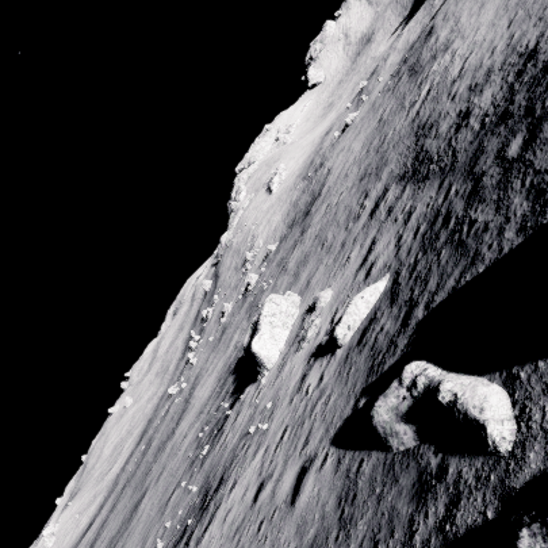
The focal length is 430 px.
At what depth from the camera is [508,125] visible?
571 inches

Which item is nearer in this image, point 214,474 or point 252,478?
point 252,478

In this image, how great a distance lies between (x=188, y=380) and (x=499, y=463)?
64036 millimetres

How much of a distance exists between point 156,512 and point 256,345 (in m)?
15.3

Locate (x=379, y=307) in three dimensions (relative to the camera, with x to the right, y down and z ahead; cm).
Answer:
(378, 126, 1533)

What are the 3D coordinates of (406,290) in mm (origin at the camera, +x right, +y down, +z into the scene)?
(4344, 585, 14065)

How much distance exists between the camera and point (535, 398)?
6.35 m

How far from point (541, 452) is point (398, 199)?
17.8 metres

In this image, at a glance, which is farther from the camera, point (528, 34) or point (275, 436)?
point (528, 34)

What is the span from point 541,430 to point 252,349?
63.5ft

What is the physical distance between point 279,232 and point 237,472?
2217 inches

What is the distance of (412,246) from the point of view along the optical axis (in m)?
16.1

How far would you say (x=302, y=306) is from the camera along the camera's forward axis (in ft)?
90.8

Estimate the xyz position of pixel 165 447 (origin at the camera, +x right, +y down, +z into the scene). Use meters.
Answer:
(-11.58, 18.70, 45.02)

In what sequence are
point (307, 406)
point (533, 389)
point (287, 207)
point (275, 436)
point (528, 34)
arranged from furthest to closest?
point (287, 207), point (528, 34), point (275, 436), point (307, 406), point (533, 389)

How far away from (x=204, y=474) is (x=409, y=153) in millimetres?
22087

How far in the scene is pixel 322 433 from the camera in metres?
13.3

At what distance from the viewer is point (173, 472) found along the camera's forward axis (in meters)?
32.2

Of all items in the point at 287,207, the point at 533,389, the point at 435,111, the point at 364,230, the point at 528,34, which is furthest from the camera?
the point at 287,207

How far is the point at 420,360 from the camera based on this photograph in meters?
10.4

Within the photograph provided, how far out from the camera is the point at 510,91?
16375 millimetres

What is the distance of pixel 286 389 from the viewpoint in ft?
64.0

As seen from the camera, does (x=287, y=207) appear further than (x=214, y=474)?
Yes
